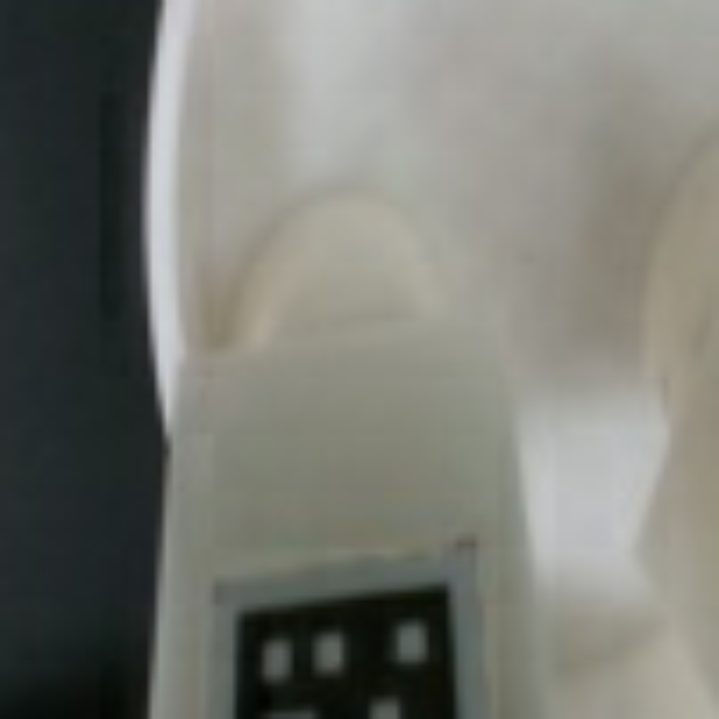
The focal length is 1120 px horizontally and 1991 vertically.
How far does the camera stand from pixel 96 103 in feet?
0.496

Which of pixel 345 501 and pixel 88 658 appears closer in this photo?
pixel 345 501

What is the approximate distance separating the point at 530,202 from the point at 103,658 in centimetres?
7.5

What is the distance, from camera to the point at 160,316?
138 mm

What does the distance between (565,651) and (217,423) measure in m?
0.088

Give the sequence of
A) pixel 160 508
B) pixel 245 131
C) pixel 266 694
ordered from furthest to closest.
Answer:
pixel 160 508, pixel 245 131, pixel 266 694

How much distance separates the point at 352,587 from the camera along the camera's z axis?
0.282ft

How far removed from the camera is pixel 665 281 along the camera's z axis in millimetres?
157

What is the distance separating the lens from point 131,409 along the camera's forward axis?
162mm

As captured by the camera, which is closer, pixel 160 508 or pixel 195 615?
pixel 195 615

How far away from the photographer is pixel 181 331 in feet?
0.458

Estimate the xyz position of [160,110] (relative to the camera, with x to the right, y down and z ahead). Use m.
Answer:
(-0.024, -0.017, 0.133)

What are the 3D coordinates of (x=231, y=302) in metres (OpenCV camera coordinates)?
(-0.017, -0.004, 0.150)

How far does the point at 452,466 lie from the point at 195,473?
0.021 meters

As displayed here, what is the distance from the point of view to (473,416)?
94 mm

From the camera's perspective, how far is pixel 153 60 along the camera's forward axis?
0.495 feet

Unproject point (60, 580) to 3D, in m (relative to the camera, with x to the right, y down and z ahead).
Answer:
(-0.045, 0.019, 0.167)

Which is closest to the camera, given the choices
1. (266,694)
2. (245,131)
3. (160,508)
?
(266,694)

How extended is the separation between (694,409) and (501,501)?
0.204ft

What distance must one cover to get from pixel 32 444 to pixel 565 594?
8.0 cm

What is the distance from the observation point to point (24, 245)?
155 millimetres

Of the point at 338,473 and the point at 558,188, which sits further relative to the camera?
the point at 558,188
